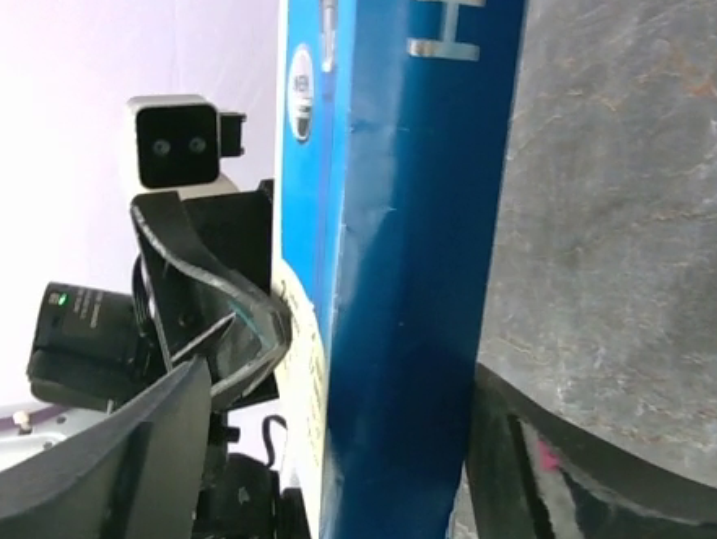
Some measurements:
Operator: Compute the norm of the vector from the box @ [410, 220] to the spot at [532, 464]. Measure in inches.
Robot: 1.8 in
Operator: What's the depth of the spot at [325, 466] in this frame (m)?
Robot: 0.133 m
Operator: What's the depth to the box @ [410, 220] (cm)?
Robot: 11.6 cm
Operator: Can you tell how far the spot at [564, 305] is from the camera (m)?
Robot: 0.315 m
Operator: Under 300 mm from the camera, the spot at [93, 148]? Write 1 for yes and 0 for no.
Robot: 0
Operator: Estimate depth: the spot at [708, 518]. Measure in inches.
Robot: 2.4 in
